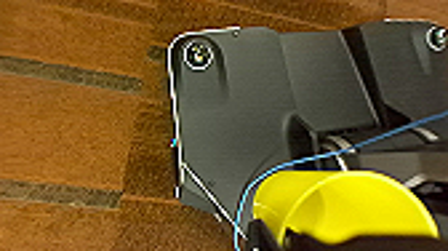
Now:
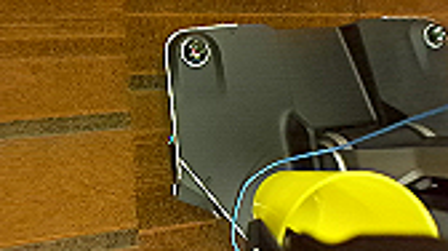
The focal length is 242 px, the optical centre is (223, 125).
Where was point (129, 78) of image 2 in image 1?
[150, 47]
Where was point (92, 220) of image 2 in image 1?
[80, 172]
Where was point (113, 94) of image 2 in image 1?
[131, 59]
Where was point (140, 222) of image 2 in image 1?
[125, 186]
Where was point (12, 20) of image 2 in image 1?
out of view
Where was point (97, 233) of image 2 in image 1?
[82, 186]
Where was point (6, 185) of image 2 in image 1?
[9, 119]
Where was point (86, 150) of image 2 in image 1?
[92, 105]
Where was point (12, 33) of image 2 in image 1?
out of view
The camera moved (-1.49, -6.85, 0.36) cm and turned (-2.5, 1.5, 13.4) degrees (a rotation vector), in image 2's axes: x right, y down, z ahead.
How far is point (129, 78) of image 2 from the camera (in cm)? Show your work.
Match in image 1: (150, 47)
Lens distortion: small
Corrected for the turn = (150, 47) rotated by (2.5, -1.5, -13.4) degrees = (124, 55)
Parallax in y = 55 − 78 = -23 px
Pixels from centre = 55 − 125 = -70 px
Depth = (focal length × move down − pixels from centre × move ahead) ÷ parallax = (242 × (-6.85) − (-70) × 0.36) ÷ (-23) = (-1657.7 − (-25.2)) ÷ (-23) = -1632.5 ÷ (-23) = 71.0 cm
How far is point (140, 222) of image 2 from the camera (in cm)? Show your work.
Match in image 1: (125, 186)
Lens distortion: small
Corrected for the turn = (125, 186) rotated by (2.5, -1.5, -13.4) degrees = (134, 197)
Parallax in y = 197 − 222 = -25 px
Pixels from centre = 197 − 125 = 72 px
Depth = (focal length × move down − pixels from centre × move ahead) ÷ parallax = (242 × (-6.85) − 72 × 0.36) ÷ (-25) = (-1657.7 − 25.92) ÷ (-25) = -1683.62 ÷ (-25) = 67.3 cm
